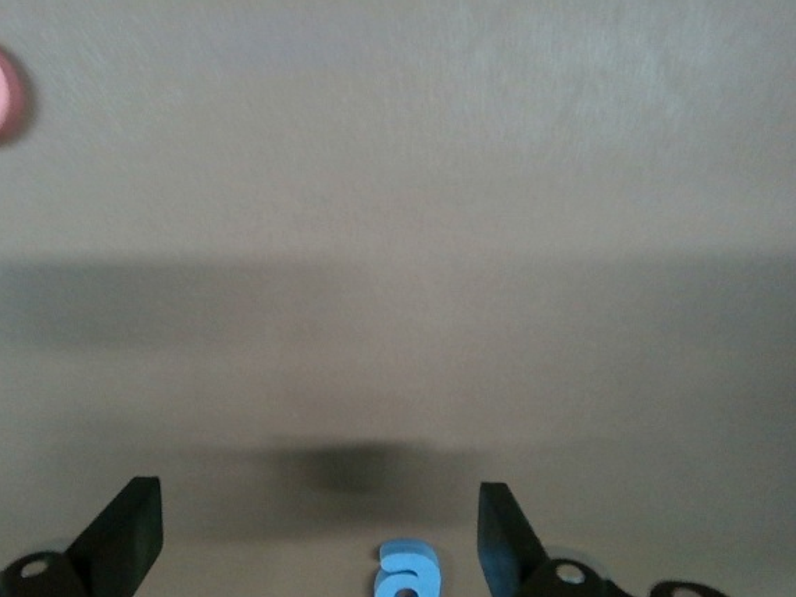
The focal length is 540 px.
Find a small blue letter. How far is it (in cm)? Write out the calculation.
Pixel: (408, 582)
Opposite edges: (375, 583), (440, 583)
Size in the image = 440 - 375 = 65 px
True size: about 2.4 cm
Depth = focal length * true size / size in the image = 540 * 2.4 / 65 = 19.9 cm
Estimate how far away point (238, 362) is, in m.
0.19
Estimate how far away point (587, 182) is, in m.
0.17
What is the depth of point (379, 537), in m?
0.20
